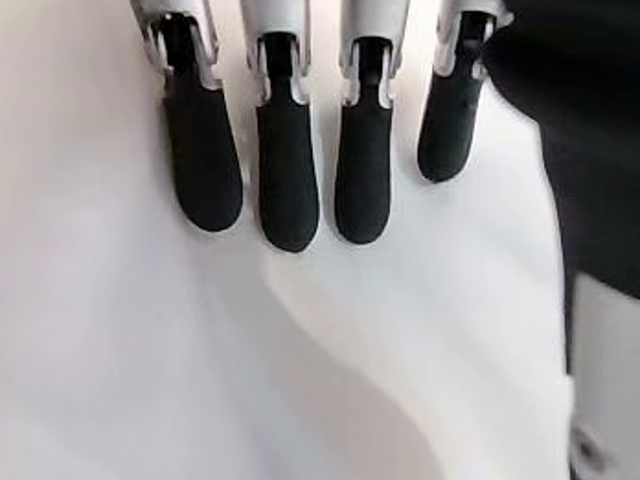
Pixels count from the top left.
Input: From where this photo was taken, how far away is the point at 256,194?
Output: 14.8 centimetres
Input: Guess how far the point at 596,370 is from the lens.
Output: 7.8 centimetres
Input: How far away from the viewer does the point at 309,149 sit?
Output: 14.1 centimetres
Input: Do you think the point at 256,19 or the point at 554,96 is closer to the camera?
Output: The point at 554,96
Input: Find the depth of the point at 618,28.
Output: 5.1 centimetres
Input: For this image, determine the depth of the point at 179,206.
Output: 13.7 centimetres
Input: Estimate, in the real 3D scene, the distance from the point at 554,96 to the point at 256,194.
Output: 9.8 centimetres
